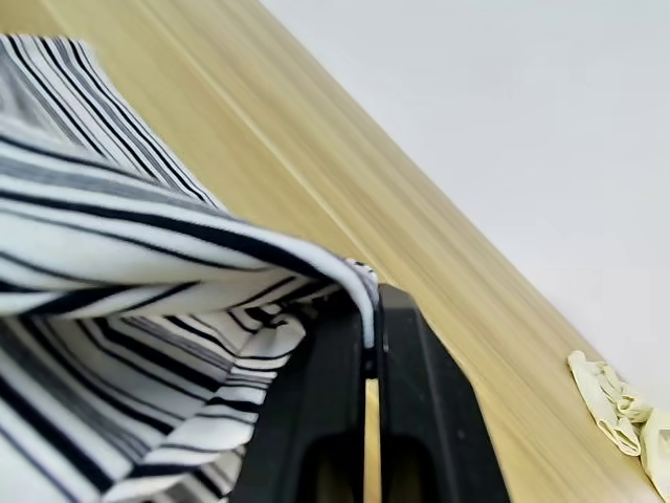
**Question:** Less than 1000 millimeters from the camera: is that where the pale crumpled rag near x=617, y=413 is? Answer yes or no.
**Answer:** yes

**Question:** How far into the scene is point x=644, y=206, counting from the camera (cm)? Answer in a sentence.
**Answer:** The distance between the lens and point x=644, y=206 is 47.8 centimeters.

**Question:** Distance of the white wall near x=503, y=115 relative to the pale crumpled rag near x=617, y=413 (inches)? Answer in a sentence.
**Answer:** The Euclidean distance from the pale crumpled rag near x=617, y=413 to the white wall near x=503, y=115 measures 18.6 inches.

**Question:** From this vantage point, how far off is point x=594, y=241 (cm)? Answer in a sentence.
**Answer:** The camera sees point x=594, y=241 at a depth of 51.8 centimeters.

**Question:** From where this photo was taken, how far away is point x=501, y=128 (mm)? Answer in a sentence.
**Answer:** The estimated depth of point x=501, y=128 from the camera is 517 millimeters.

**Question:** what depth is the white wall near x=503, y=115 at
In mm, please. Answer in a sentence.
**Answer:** The depth of the white wall near x=503, y=115 is 511 millimeters.

